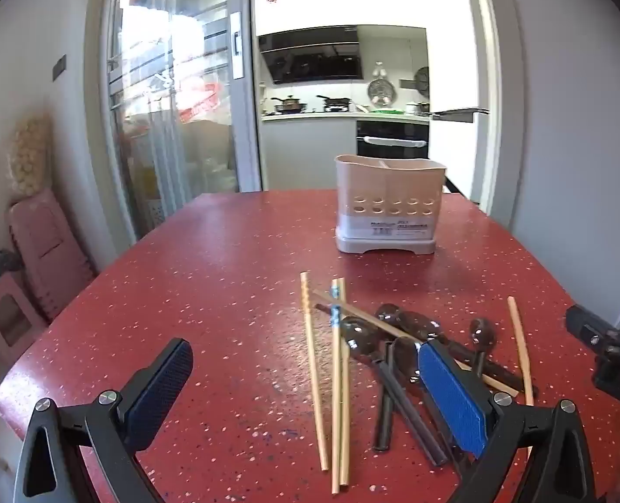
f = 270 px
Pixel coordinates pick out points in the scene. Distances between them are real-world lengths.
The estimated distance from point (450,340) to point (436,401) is 0.169 m.
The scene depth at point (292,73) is 2.183 m.
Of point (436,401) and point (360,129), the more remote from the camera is point (360,129).
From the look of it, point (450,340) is 0.226 m from the camera.
